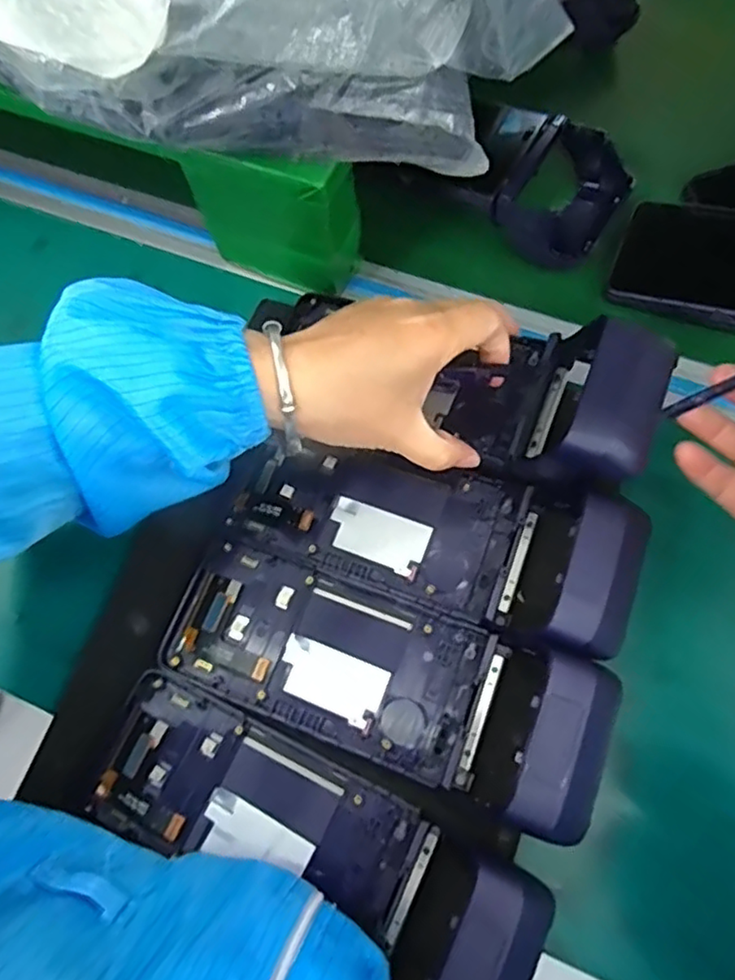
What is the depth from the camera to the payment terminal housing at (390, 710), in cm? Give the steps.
Edge pixels: (185, 603), (602, 769)
True span parallel to the image plane ≈ 22.9 cm
Span in the image = √((602 − 185)² + (769 − 603)²) = 449 px
Focal length ≈ 650 px
Distance from the camera = focal length × true span / span in the image = 650 × 22.9 / 449 = 33.2 cm
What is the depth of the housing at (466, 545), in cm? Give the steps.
Edge pixels: (247, 483), (637, 585)
True span parallel to the image plane ≈ 22.1 cm
Span in the image = √((637 − 247)² + (585 − 483)²) = 403 px
Distance from the camera = focal length × true span / span in the image = 650 × 22.1 / 403 = 35.6 cm
